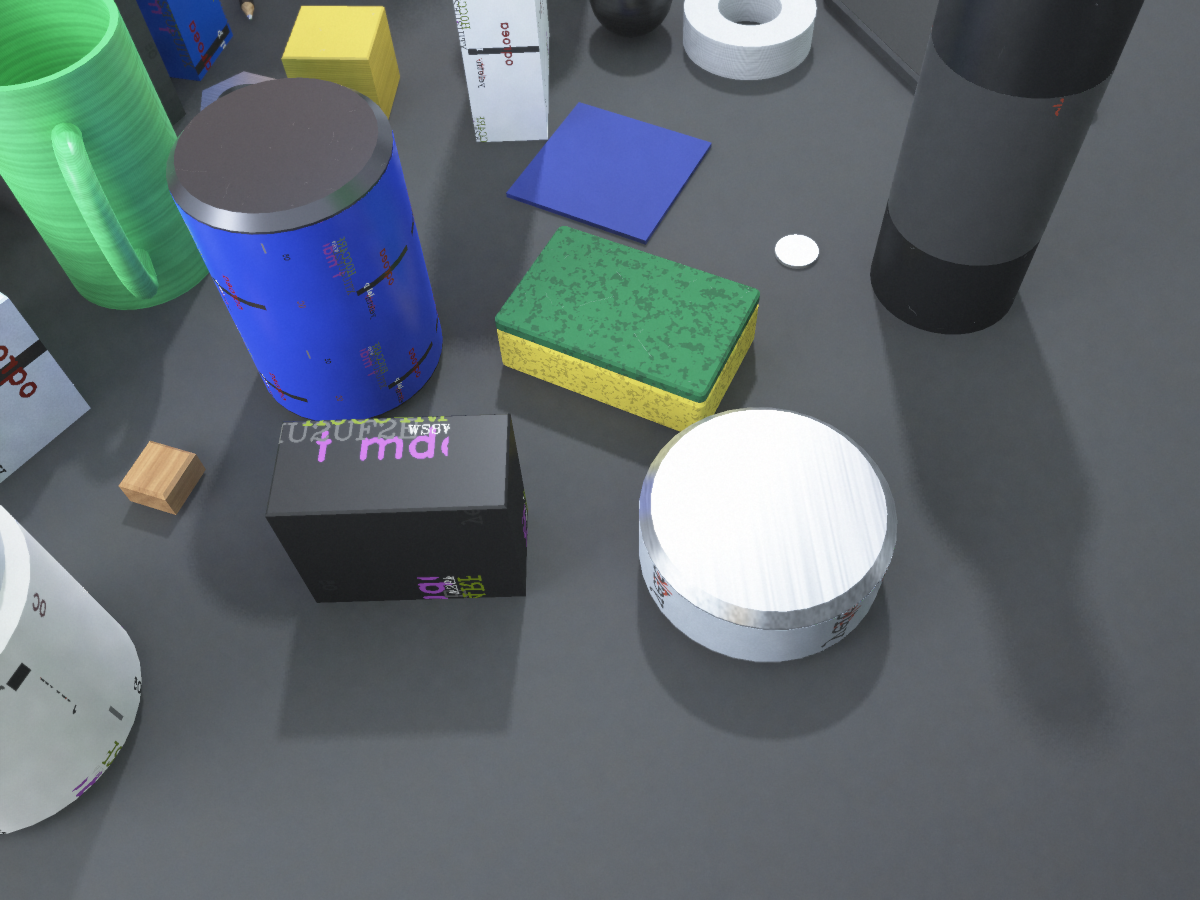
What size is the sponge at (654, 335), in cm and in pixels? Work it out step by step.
Physical size ≈ 9.2 cm
Opposite edges: (518, 285), (738, 367)
Size in pixels = √((738 - 518)² + (367 - 285)²) = 235 px
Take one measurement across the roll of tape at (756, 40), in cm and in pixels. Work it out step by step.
Physical size ≈ 6.3 cm
Opposite edges: (683, 40), (811, 40)
Size in pixels = 811 - 683 = 128 px
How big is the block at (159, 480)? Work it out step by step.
Physical size ≈ 2.4 cm
Opposite edges: (144, 504), (180, 449)
Size in pixels = √((180 - 144)² + (504 - 449)²) = 66 px
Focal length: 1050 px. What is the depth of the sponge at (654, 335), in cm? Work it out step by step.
Depth = focal length × physical size / size in pixels = 1050 × 9.2 / 235 = 41.1 cm
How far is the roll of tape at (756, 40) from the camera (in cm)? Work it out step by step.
Depth = focal length × physical size / size in pixels = 1050 × 6.3 / 128 = 51.7 cm
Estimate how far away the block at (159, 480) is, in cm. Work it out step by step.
Depth = focal length × physical size / size in pixels = 1050 × 2.4 / 66 = 38.2 cm
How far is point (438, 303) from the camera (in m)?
0.45
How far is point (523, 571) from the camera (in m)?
0.36
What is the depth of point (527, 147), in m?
0.50
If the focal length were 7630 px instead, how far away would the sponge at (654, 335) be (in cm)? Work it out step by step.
Depth = focal length × physical size / size in pixels = 7630 × 9.2 / 235 = 298.7 cm
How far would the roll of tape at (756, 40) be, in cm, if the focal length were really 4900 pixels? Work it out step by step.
Depth = focal length × physical size / size in pixels = 4900 × 6.3 / 128 = 241.2 cm
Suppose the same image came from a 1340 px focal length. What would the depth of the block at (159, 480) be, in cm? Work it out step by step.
Depth = focal length × physical size / size in pixels = 1340 × 2.4 / 66 = 48.7 cm
